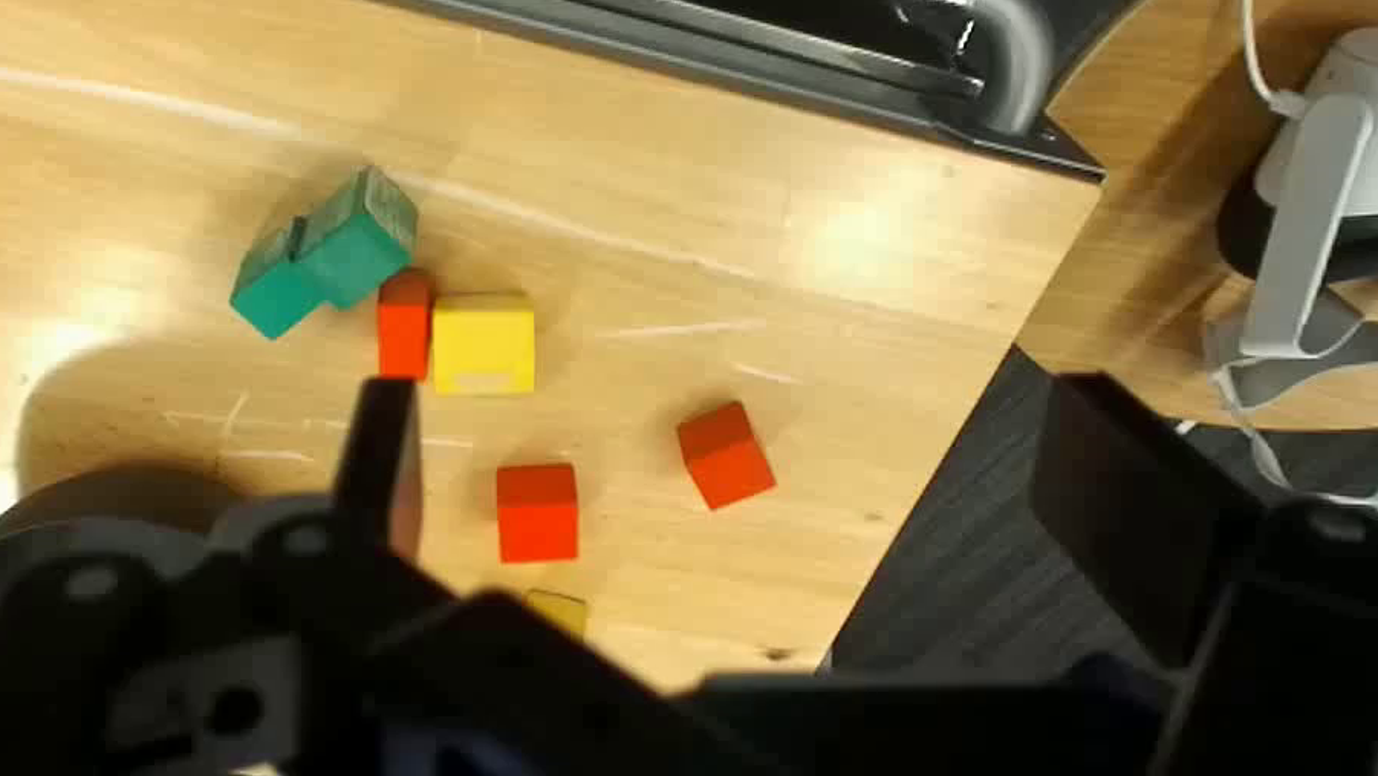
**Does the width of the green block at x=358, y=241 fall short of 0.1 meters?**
yes

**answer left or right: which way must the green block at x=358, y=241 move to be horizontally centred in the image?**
right

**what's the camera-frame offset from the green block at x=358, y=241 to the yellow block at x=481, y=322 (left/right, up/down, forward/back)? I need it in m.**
right 0.042 meters, down 0.027 meters, forward 0.038 meters

